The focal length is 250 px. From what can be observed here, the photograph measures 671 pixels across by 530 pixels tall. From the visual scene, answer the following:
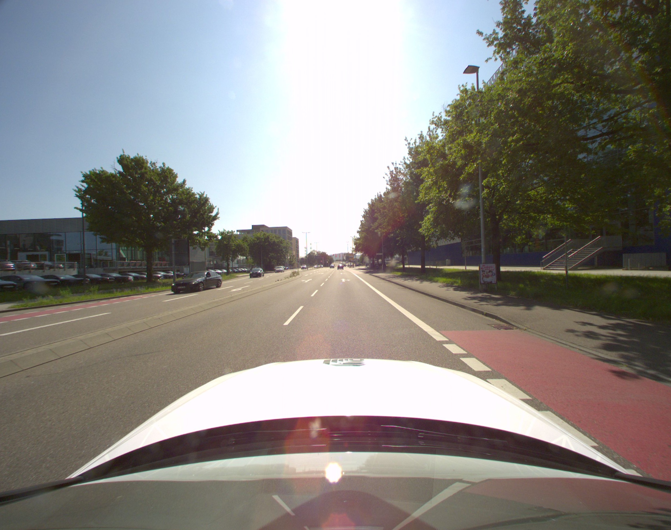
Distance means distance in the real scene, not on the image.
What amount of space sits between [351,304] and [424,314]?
3.22 m

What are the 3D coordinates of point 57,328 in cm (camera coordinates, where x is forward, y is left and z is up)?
(700, 789, -180)

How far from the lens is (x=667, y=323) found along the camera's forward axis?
510 cm

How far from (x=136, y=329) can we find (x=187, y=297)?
29.2ft

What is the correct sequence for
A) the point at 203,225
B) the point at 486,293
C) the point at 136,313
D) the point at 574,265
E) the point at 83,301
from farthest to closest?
1. the point at 203,225
2. the point at 574,265
3. the point at 83,301
4. the point at 486,293
5. the point at 136,313

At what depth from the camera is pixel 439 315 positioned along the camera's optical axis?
727 centimetres

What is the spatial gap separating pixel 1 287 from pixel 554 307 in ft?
110

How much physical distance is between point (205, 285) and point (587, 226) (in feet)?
88.5

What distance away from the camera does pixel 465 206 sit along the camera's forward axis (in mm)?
19208

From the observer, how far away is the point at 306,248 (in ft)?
226

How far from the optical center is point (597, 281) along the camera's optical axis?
45.5ft

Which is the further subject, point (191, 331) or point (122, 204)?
point (122, 204)

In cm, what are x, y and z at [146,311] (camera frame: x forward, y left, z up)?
(916, 706, -175)

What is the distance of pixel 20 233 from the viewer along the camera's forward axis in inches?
1788

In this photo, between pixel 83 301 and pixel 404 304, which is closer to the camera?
pixel 404 304

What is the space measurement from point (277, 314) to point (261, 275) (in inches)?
1273

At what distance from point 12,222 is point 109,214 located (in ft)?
148

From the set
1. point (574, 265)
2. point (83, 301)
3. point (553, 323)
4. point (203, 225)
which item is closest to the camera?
point (553, 323)

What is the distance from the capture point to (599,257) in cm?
2384

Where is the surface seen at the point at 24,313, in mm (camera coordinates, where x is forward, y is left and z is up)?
(11306, 14231, -2234)

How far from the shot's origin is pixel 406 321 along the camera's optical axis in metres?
6.63

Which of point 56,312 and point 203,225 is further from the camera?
point 203,225

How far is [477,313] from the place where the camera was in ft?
24.7
